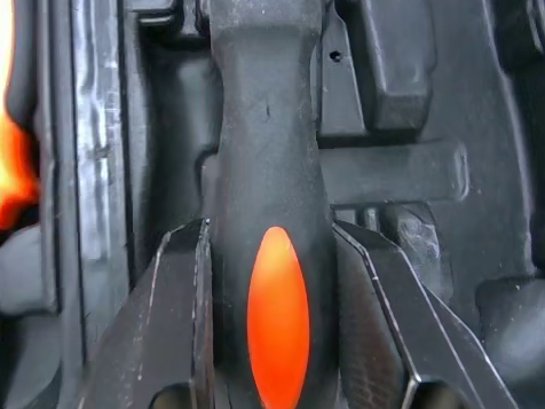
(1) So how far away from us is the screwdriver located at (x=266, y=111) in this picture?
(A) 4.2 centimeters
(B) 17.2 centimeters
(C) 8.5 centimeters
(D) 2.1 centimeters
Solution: (C) 8.5 centimeters
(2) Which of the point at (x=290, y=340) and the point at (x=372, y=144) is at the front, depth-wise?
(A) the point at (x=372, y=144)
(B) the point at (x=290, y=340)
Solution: (B) the point at (x=290, y=340)
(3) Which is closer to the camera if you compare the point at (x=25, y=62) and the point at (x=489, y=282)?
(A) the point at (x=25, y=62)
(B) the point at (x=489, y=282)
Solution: (A) the point at (x=25, y=62)
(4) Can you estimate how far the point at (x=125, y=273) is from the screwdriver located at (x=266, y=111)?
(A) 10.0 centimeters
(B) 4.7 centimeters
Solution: (B) 4.7 centimeters
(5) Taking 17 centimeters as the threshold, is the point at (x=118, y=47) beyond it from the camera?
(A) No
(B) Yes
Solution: (A) No
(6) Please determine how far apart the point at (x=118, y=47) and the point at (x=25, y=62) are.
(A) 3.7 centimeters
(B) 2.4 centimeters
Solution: (B) 2.4 centimeters
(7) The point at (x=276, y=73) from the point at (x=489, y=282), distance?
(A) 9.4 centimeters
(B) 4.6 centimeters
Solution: (A) 9.4 centimeters
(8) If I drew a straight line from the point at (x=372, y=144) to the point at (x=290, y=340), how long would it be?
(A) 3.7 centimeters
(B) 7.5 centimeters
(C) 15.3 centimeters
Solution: (B) 7.5 centimeters
